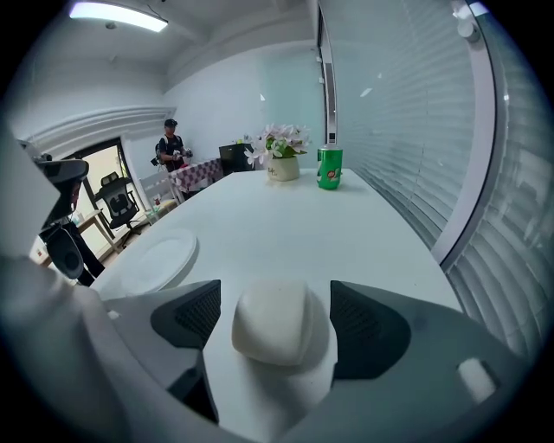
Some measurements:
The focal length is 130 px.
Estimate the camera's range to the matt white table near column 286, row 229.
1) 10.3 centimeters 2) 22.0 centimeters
2) 22.0 centimeters
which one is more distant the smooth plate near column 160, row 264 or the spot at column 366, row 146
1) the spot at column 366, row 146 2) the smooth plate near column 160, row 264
1) the spot at column 366, row 146
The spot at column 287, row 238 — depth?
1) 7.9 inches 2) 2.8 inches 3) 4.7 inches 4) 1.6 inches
1) 7.9 inches
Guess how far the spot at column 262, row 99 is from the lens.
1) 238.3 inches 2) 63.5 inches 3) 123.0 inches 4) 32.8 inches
2) 63.5 inches
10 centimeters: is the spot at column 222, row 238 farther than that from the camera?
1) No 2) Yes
2) Yes
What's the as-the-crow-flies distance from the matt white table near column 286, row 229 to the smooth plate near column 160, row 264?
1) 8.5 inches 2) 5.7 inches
1) 8.5 inches
